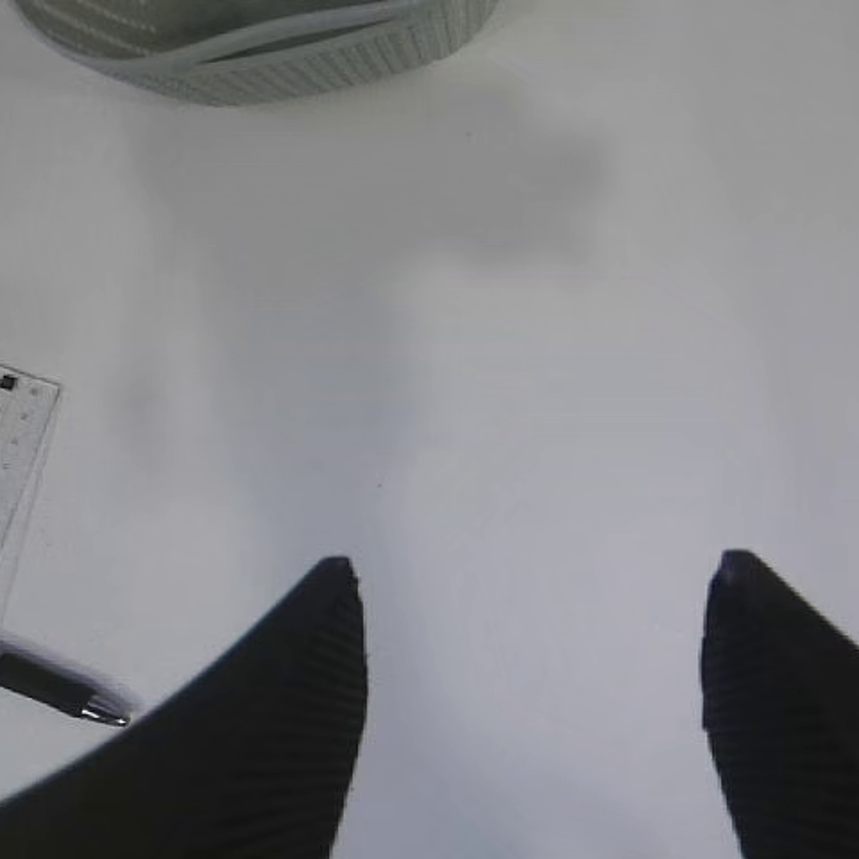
Operator: Reading the picture downward from its upper edge, which comes last, the ruler at (x=6, y=425) or the pen at (x=18, y=671)?
Robot: the pen
Operator: If the photo were a map with north at the top, would the pen at (x=18, y=671) be south of the ruler at (x=6, y=425)?
Robot: yes
